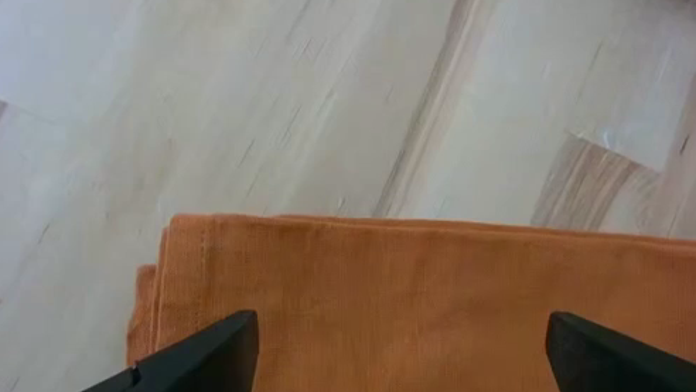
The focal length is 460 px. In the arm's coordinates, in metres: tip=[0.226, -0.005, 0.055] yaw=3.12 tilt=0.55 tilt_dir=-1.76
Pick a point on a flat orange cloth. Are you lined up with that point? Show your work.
Flat orange cloth: at (473, 332)
Where the gripper would land: (378, 333)
Error right in the image ≈ 0.034 m
Error up in the image ≈ 0.001 m
Image right, in the arm's axes = (cos(yaw), sin(yaw)) = (cos(3.12), sin(3.12)) = (-1.000, 0.022)
Image up, in the arm's axes = (-sin(yaw), cos(yaw)) = (-0.022, -1.000)
Move = error right × image right + error up × image up = 0.034 × (-1.000, 0.022) + 0.001 × (-0.022, -1.000) = (-0.034, 0.000) m
Target = tip + move = (0.226, -0.005) + (-0.034, 0.000) = (0.192, -0.005) m
Distance to move = √((-0.034)² + 0.000²) = 0.034 m
Lined up (within 0.02 m)? 0.034 ≥ 0.02, so no
